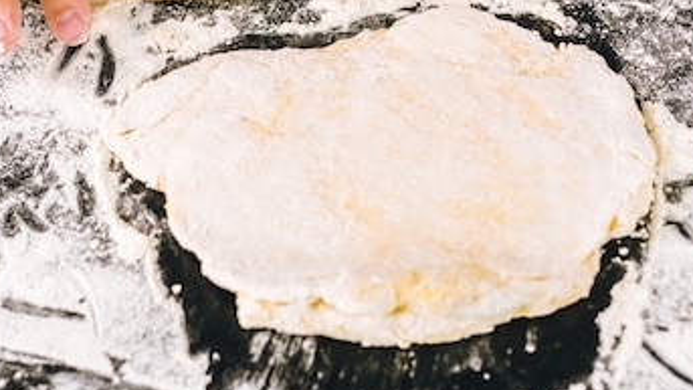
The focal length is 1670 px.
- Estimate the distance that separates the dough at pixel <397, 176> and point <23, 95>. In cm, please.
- 22.7 centimetres
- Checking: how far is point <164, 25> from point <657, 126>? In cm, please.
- 28.8 centimetres
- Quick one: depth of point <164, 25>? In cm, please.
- 96.7 centimetres
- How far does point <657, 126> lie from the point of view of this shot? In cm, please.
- 90.0 centimetres
